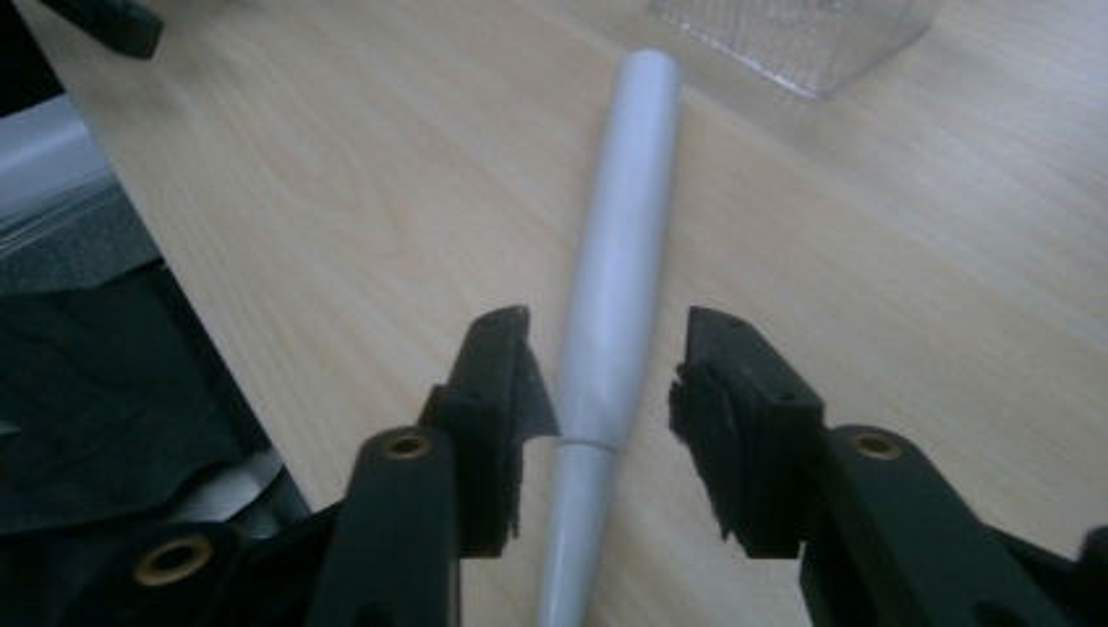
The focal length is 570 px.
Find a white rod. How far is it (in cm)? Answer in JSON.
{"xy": [604, 346], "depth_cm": 16.0}
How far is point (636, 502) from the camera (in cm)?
14.7
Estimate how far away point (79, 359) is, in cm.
27.0
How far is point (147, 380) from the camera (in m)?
0.263
